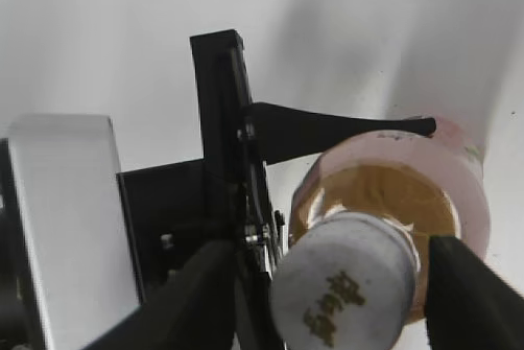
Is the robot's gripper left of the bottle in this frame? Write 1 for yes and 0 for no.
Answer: 1
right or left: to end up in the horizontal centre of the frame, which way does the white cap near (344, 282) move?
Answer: left
